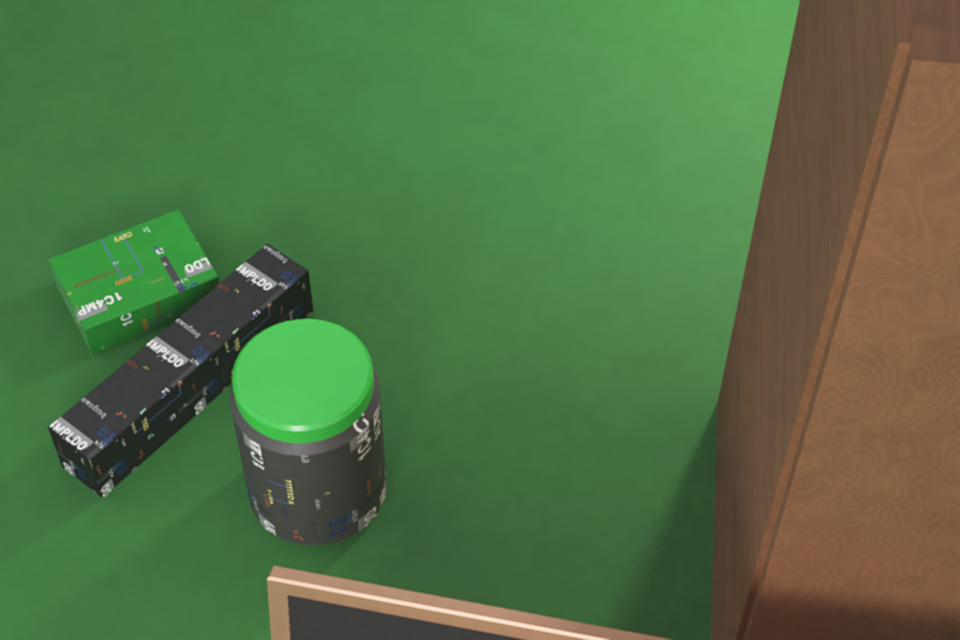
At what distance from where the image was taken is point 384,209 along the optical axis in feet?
3.629

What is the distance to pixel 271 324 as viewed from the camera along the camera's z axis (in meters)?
1.014

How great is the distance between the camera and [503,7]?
48.74 inches

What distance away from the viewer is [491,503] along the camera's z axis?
0.959m

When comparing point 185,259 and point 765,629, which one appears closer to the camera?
point 765,629

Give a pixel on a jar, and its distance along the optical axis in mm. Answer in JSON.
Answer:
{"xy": [309, 431], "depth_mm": 850}

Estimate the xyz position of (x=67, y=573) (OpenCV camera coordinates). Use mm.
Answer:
(-237, 146, 928)

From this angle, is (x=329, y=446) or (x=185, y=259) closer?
(x=329, y=446)

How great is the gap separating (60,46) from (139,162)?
0.141 meters

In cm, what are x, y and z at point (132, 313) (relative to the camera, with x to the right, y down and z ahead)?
(-21.9, -0.4, 101.7)

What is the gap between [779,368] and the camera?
702 millimetres

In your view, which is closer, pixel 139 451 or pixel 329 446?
pixel 329 446

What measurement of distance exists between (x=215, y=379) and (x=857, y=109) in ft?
1.776

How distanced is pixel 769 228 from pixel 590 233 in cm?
30.5

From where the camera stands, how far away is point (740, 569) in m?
0.784

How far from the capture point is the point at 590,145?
1.146 m

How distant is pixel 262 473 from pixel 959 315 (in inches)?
17.39

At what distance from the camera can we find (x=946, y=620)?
725mm
